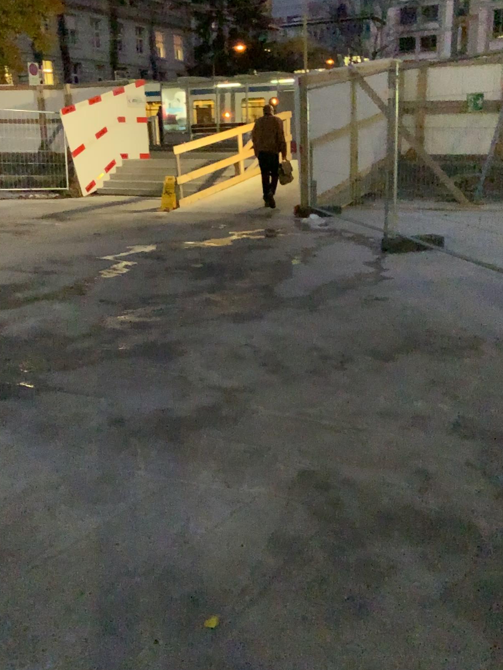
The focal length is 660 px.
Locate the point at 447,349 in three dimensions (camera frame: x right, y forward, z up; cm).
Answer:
(128, 434, -10)

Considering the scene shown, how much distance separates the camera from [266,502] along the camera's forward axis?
2713mm

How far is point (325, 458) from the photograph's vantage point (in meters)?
3.04

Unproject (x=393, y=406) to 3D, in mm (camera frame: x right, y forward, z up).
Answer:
(770, 3565, -384)

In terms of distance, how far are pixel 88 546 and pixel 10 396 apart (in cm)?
167

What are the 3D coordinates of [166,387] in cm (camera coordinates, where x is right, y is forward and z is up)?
(-50, 390, -31)

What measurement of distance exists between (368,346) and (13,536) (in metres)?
2.66

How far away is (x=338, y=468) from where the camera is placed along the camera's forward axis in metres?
2.96

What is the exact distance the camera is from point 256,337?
4.72 meters

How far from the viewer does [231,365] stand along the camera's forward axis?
13.8ft

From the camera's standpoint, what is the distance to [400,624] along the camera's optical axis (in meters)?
2.04

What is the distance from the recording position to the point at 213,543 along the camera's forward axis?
247 cm

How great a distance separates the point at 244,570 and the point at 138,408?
59.3 inches

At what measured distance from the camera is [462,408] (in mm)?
3487

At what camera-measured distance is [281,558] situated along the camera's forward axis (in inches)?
93.0

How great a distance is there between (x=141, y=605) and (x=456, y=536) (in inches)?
45.8

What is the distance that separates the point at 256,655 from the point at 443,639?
564mm
